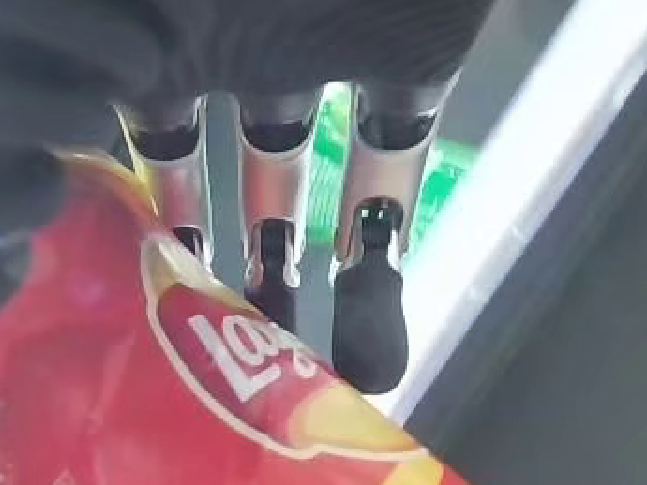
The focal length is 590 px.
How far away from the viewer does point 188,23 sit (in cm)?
6.4

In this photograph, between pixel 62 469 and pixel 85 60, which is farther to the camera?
pixel 62 469

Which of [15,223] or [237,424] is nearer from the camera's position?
[15,223]

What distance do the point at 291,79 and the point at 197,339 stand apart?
0.036 m

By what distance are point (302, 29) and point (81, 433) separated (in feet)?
0.187

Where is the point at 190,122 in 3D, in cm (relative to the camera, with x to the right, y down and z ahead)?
(-2.3, -2.1, 10.6)

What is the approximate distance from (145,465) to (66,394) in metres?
0.014

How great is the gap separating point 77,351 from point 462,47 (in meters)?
0.063

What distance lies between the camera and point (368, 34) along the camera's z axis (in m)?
0.075

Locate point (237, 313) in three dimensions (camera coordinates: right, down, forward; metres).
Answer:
(-0.013, 0.011, 0.088)

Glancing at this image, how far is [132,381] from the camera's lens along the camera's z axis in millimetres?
75

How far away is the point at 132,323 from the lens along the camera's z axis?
78mm

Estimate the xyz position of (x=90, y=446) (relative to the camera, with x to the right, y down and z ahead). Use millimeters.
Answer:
(-31, 27, 73)

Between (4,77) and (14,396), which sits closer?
(4,77)

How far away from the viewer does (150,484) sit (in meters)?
0.074

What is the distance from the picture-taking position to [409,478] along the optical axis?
3.22 inches

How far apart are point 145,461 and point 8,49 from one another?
0.167ft

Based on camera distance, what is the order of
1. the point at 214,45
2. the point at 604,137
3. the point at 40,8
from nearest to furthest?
the point at 40,8 < the point at 214,45 < the point at 604,137

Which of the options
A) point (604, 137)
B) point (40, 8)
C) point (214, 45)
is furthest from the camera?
point (604, 137)

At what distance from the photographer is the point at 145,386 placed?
75 millimetres

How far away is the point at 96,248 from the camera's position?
83 mm

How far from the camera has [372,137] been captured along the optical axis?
0.110m

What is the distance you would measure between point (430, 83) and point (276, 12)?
29mm
